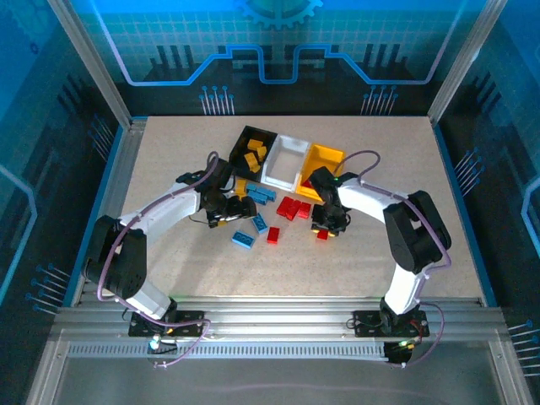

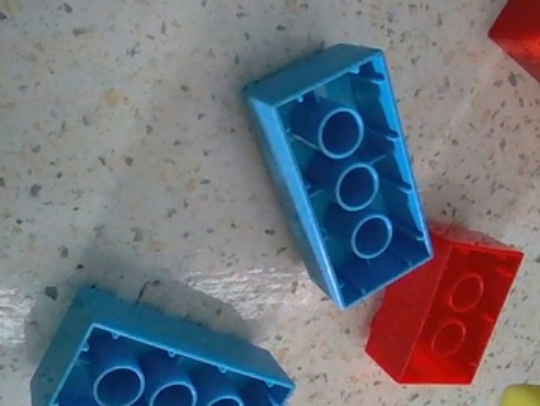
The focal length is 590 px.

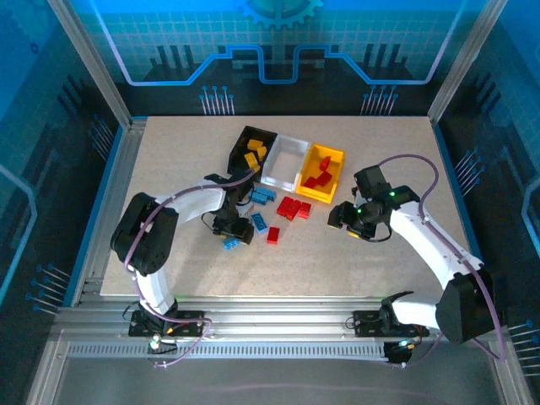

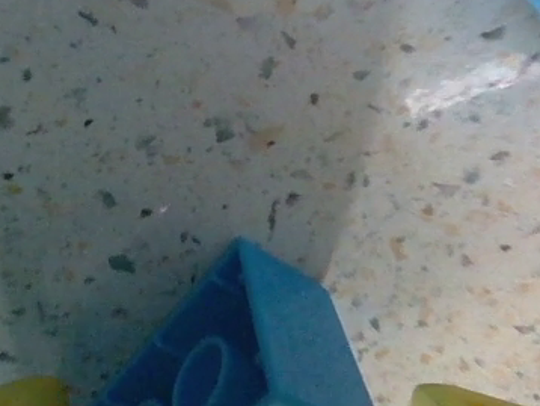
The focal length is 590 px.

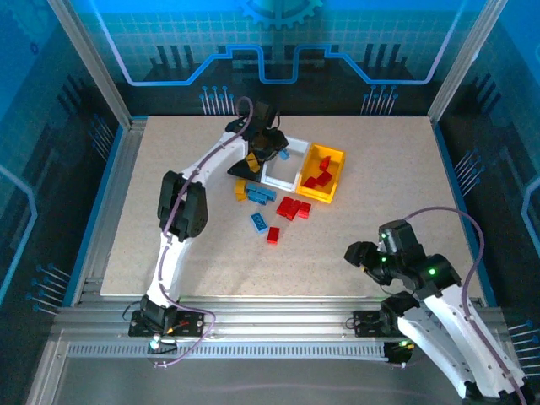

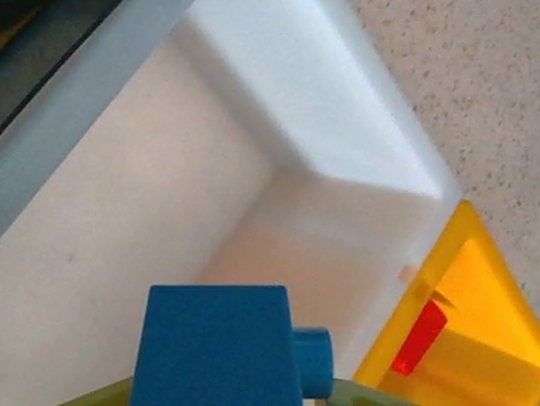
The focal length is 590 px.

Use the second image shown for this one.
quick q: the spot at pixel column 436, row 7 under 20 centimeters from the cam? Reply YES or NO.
YES.
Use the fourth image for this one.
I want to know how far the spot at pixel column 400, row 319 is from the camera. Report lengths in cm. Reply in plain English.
10.7 centimeters from the camera.
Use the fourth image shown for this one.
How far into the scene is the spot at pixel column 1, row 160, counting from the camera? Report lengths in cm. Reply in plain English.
7.9 centimeters from the camera.
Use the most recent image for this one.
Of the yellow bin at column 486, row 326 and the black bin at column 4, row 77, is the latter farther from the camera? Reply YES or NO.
NO.
